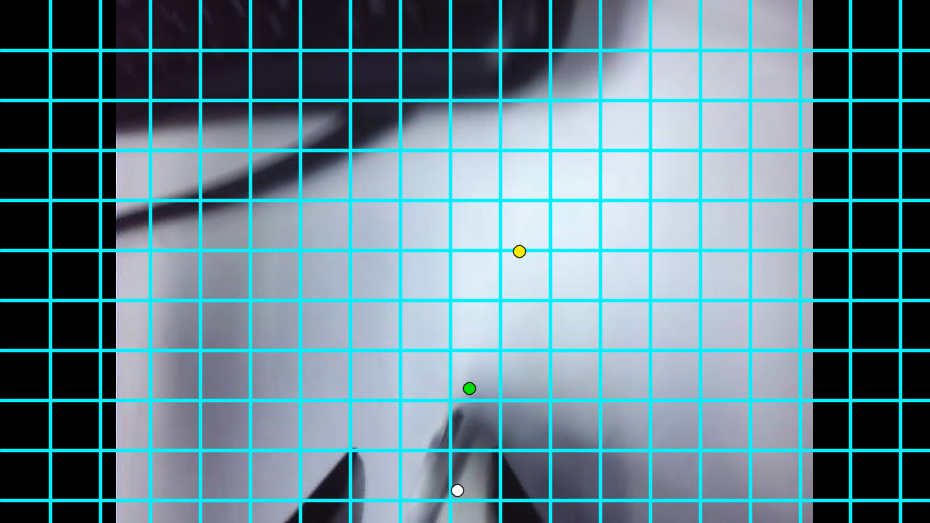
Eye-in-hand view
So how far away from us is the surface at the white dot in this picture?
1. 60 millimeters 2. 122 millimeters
2
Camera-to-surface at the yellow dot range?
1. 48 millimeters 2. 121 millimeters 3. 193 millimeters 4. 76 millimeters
2
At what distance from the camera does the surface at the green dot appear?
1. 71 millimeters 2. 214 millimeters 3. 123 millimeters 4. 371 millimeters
3
